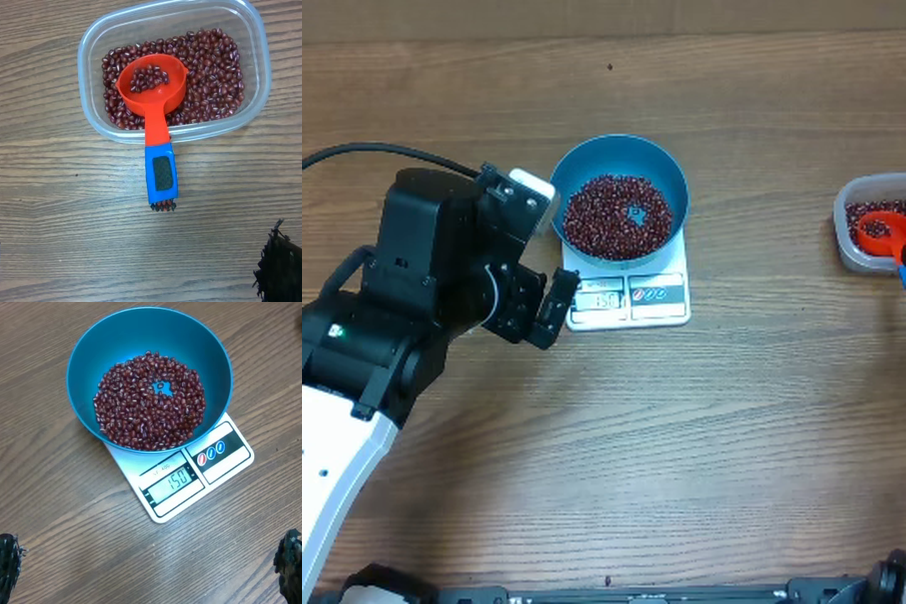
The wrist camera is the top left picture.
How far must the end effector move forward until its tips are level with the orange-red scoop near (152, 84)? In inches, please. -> 8.2 inches
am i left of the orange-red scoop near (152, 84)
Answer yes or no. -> Yes
